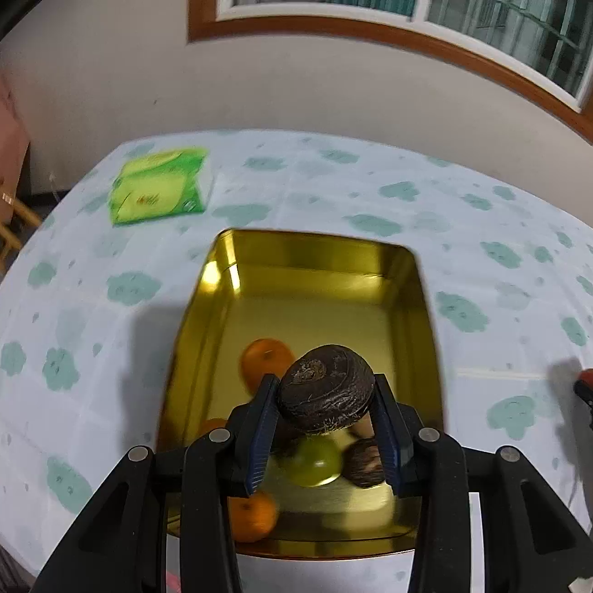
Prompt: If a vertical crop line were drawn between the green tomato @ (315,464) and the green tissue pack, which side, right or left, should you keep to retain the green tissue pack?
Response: Left

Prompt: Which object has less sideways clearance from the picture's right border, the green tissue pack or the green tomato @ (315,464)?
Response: The green tomato

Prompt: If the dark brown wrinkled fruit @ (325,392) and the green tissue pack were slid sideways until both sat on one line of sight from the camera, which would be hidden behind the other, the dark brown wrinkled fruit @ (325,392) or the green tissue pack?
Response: The green tissue pack

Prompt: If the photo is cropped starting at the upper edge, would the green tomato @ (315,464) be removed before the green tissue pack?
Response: No

